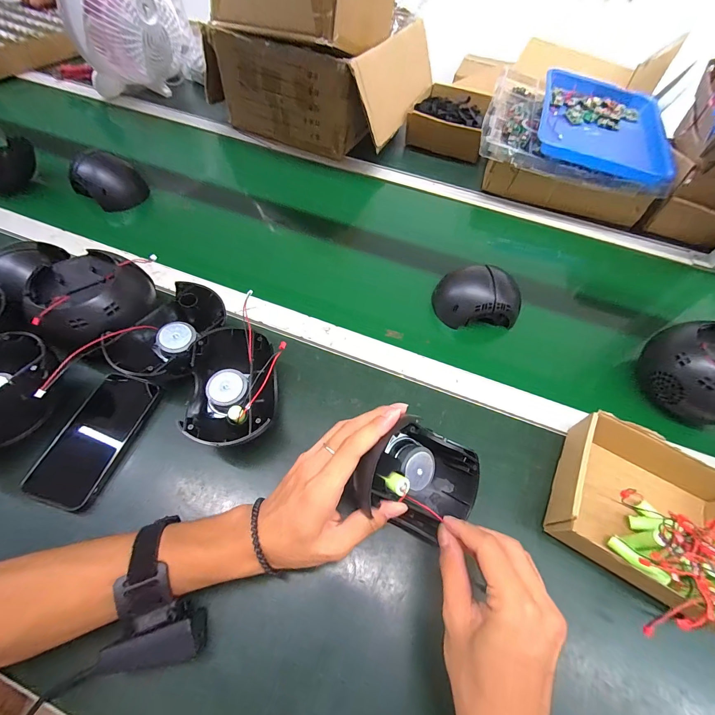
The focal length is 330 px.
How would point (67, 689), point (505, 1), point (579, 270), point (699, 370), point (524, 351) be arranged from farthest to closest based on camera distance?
point (505, 1), point (524, 351), point (579, 270), point (699, 370), point (67, 689)

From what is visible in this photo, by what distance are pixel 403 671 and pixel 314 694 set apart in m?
0.08

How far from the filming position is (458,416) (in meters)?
0.42

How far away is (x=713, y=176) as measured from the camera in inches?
25.15

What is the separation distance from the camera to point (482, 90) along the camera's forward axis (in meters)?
1.11

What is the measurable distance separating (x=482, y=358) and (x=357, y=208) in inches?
22.79

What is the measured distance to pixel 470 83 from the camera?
1.13 metres

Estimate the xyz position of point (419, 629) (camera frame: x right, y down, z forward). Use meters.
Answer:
(0.057, 0.250, 0.303)

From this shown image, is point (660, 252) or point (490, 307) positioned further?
point (660, 252)

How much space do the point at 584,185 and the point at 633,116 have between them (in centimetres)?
31.2

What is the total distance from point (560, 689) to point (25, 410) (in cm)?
57.5

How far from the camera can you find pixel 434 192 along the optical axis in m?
0.74

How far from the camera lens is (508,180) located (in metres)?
0.66

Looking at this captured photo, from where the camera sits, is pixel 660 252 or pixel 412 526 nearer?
pixel 412 526

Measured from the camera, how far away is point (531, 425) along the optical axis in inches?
16.53

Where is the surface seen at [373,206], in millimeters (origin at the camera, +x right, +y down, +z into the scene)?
(41, -385, 842)

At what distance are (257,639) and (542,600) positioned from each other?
240 millimetres

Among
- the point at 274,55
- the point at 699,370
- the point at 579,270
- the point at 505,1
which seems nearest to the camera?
the point at 699,370

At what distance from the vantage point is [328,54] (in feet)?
1.96

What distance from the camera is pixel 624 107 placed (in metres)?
0.74

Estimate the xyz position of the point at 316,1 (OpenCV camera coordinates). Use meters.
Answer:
(-0.068, -0.586, 0.544)

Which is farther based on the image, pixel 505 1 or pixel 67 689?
pixel 505 1

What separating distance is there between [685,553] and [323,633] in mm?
333
